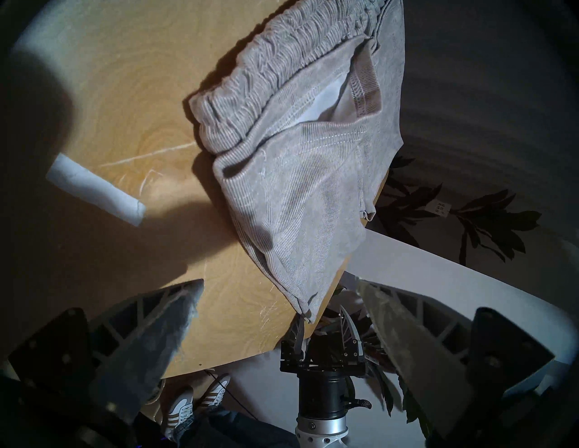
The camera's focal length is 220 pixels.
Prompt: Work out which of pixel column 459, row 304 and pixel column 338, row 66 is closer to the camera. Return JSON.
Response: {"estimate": "pixel column 338, row 66"}

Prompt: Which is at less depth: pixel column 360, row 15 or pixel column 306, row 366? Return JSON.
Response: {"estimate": "pixel column 360, row 15"}

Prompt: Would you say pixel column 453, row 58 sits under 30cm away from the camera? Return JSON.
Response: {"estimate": false}

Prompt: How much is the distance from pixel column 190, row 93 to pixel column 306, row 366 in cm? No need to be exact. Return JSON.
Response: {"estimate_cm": 38}

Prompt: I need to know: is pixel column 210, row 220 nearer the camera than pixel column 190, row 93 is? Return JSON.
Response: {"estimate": false}

